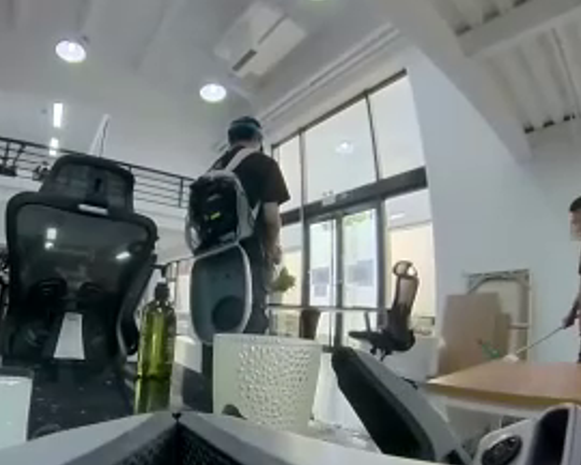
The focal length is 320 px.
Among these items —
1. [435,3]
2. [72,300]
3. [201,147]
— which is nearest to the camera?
[72,300]

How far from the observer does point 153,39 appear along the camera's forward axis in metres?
4.626

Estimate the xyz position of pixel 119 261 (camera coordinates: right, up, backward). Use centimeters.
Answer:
(-57.8, -9.8, -100.5)

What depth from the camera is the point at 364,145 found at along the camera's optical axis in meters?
5.608

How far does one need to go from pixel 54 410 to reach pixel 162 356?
0.226m

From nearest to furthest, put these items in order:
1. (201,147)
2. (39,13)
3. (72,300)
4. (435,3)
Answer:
(72,300)
(435,3)
(39,13)
(201,147)

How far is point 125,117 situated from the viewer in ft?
17.818

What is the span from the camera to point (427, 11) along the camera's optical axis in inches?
76.05

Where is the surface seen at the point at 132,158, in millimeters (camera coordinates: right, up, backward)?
(-3067, 1562, -5915)

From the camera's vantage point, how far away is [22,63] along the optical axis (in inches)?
155.49

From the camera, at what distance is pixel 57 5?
11.763ft

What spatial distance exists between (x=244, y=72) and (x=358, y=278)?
401.0cm

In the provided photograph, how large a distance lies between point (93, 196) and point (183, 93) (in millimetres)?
5581

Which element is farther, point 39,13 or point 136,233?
point 39,13

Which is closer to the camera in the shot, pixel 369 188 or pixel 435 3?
pixel 435 3

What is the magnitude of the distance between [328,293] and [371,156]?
238.9 cm

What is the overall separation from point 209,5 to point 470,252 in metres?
4.862

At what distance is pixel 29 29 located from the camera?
3.665 m

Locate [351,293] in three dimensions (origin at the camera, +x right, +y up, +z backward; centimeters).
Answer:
(102.4, -98.8, -550.9)

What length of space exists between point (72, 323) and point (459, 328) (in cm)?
396.5

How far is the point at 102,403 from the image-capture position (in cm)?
29.1

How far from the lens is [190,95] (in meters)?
5.736

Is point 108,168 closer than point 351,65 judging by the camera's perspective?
Yes
